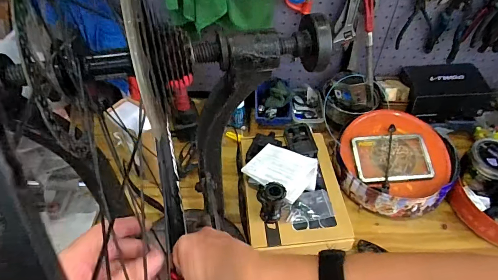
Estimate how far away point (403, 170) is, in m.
0.783
